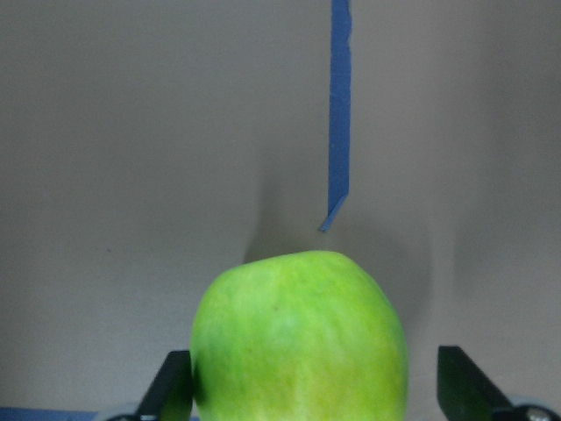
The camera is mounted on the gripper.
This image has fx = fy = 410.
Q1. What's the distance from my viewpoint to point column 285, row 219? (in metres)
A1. 0.198

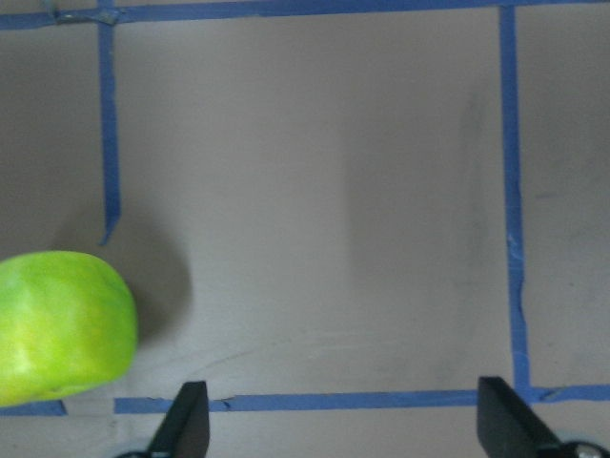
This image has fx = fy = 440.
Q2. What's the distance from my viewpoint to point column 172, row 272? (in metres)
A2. 0.270

